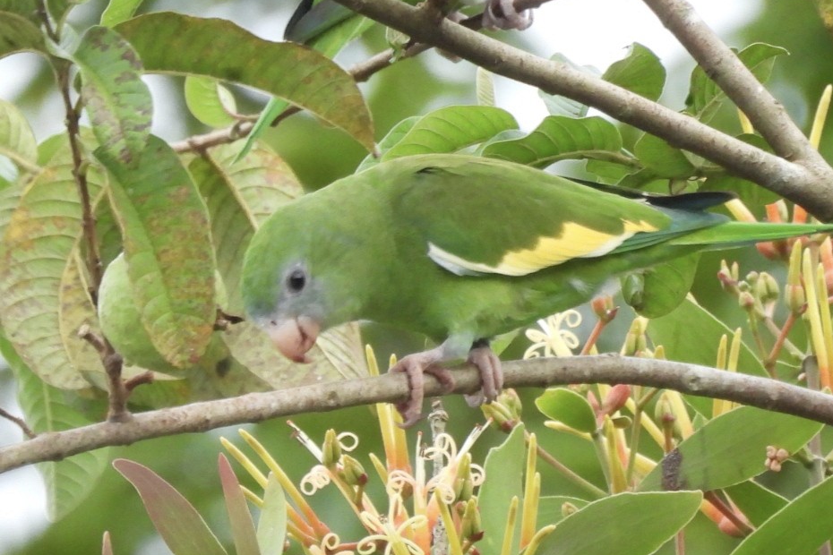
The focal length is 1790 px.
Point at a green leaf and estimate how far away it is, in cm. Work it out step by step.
Position in the image: (253, 67)
Edges: (124, 21), (367, 108)
Size in pixels = sqrt((367 - 124)^2 + (108 - 21)^2) = 258 px
True size ≈ 7.6 cm
Distance = focal length * true size / size in pixels = 1790 * 7.6 / 258 = 52.7 cm
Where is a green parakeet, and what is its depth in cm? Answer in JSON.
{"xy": [463, 253], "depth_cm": 65.5}
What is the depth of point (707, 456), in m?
0.518
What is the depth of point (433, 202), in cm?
67.2
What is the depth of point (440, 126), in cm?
61.8
